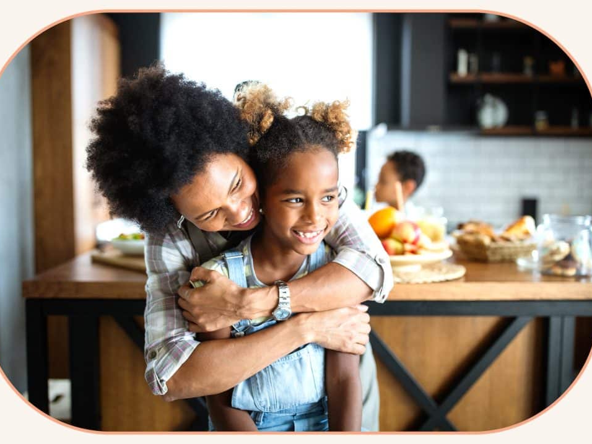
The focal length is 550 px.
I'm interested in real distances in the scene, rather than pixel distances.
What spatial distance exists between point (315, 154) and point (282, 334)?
0.91 ft

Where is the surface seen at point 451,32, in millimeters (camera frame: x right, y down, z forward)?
(933, -1140, 3328)

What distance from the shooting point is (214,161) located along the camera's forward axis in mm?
747

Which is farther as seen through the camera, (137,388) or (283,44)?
(283,44)

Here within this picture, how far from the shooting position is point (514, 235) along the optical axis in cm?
152

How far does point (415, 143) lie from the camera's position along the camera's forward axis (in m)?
3.47

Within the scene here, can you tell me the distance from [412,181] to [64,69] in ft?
5.51

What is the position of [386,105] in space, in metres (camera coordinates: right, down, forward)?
(0.57, -0.73, 3.49)

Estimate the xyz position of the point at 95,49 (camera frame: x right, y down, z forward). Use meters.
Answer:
(-1.00, -0.86, 2.75)

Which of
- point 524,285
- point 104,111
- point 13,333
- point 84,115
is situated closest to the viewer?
point 104,111

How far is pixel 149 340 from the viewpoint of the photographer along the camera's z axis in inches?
32.7

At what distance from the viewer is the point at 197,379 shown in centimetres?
81

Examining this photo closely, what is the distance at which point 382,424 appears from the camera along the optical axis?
1.43 m

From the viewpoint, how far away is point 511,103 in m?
3.46

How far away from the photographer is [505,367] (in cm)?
142

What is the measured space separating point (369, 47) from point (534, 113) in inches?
41.5

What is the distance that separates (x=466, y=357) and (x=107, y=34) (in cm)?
250

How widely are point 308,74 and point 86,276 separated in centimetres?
73

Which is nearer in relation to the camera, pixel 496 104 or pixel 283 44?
pixel 283 44

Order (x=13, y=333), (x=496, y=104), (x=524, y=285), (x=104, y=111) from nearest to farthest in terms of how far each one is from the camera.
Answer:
(x=104, y=111), (x=524, y=285), (x=13, y=333), (x=496, y=104)

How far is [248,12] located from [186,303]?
472 millimetres

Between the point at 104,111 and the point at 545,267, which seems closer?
the point at 104,111

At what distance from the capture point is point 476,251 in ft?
4.93
